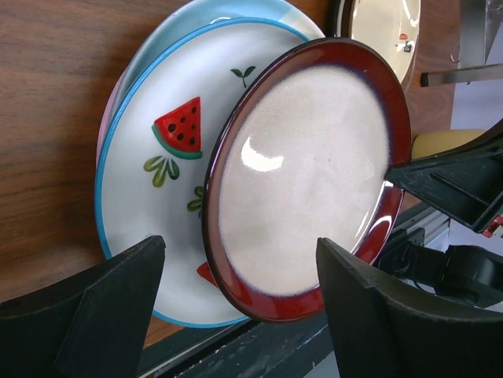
From the tips of the fingers, how far forward along the approach axis is the pale plate at pixel [208, 64]?
(a) 2.1 in (b) 8.9 in (c) 3.3 in (d) 5.4 in
c
Which side of the fingers is the pale plate at pixel [208, 64] on, and how far over?
Left: 0.7 in
